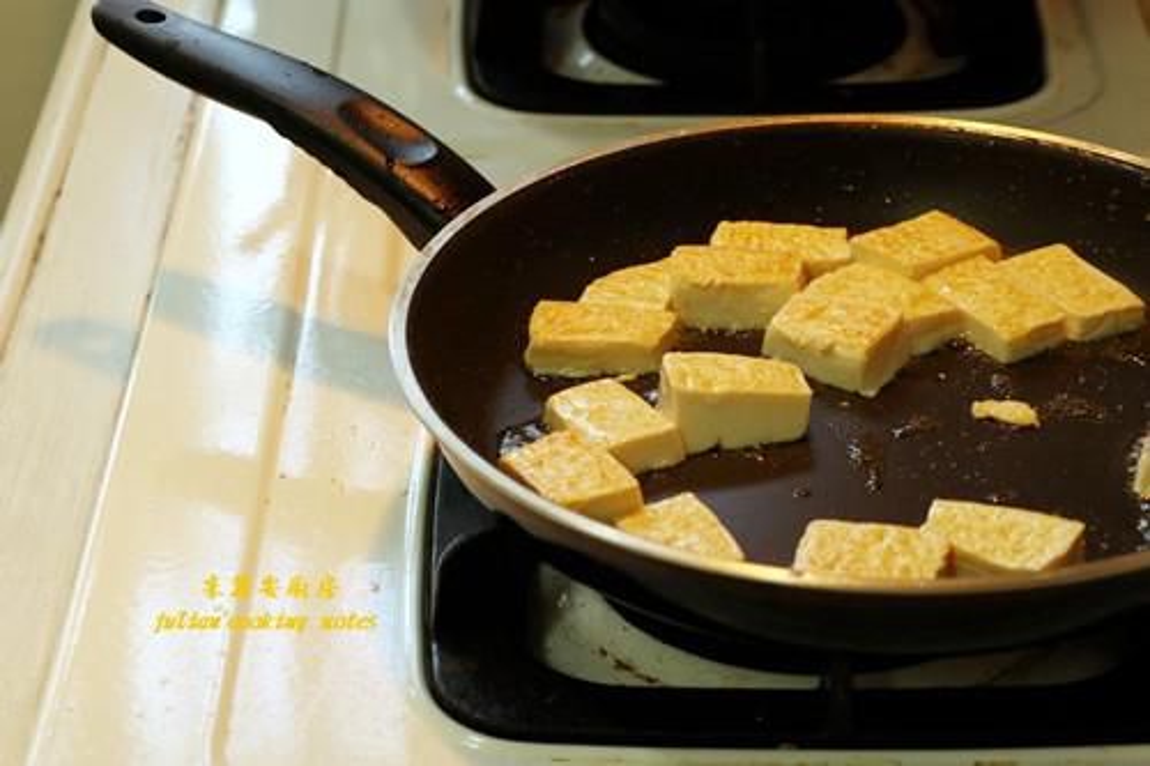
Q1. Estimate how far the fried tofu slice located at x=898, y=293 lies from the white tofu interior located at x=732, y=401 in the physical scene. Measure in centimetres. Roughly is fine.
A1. I'd say 7 centimeters.

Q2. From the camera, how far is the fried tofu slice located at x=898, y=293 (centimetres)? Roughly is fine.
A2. I'd estimate 70 centimeters.

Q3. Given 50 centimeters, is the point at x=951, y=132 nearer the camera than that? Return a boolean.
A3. false

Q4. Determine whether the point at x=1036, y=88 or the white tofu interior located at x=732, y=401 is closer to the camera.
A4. That would be the white tofu interior located at x=732, y=401.

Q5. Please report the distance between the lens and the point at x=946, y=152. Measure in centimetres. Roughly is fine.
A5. That's 75 centimeters.

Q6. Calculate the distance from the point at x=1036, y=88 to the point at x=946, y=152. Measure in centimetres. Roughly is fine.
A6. approx 11 centimeters

